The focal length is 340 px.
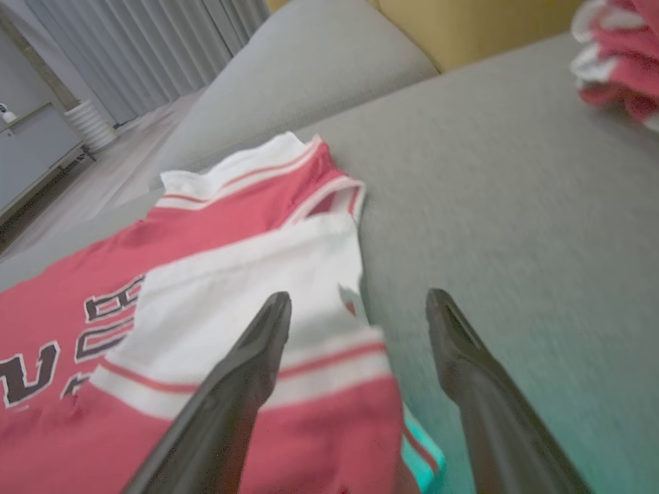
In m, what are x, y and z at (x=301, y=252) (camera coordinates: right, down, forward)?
(-0.015, 0.003, 0.187)

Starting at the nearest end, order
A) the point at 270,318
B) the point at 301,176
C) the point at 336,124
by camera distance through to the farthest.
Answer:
the point at 270,318
the point at 301,176
the point at 336,124

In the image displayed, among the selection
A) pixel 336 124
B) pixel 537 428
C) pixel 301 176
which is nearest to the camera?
pixel 537 428

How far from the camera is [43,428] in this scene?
0.176 metres

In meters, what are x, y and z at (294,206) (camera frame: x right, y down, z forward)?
(-0.022, -0.025, 0.218)

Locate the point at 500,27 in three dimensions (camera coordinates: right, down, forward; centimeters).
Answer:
(21.6, -27.8, 42.8)

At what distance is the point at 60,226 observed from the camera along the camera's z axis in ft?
6.439

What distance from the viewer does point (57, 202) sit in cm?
240.4

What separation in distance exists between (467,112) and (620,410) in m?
0.210

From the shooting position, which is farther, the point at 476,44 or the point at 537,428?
the point at 476,44

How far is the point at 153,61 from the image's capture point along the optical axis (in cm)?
341.4

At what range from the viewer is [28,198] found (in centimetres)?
239.1

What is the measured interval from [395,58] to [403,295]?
52.5cm

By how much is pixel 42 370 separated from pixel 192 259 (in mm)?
122

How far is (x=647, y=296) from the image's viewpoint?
11.0 centimetres

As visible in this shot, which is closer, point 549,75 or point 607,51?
point 607,51

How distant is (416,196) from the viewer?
19.4 centimetres

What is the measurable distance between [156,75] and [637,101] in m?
4.110

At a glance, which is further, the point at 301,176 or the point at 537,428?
the point at 301,176

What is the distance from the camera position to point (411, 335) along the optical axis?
13.5 cm

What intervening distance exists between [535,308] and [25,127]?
3.239m

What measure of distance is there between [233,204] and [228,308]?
4.11 inches

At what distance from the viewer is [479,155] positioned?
0.199 metres
